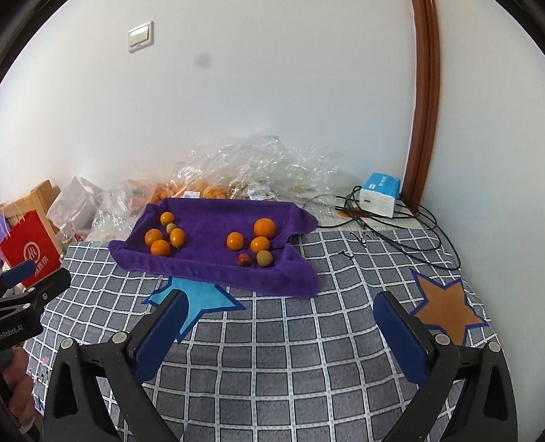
**the towel at (220, 222) or the spot at (315, 132) nearer to camera**
the towel at (220, 222)

**the spot at (348, 367) or the spot at (166, 143) nearer to camera**
the spot at (348, 367)

**the spot at (313, 238) or the spot at (304, 368) nearer to camera**
the spot at (304, 368)

**What distance separates the spot at (396, 396) from the camera?**
roughly 6.3 inches

**how far between the spot at (396, 396) and the spot at (315, 132)**
roughly 23.1 inches

**Work out how far the spot at (210, 381) is from the camera's viewpoint.**
roughly 7.9 inches

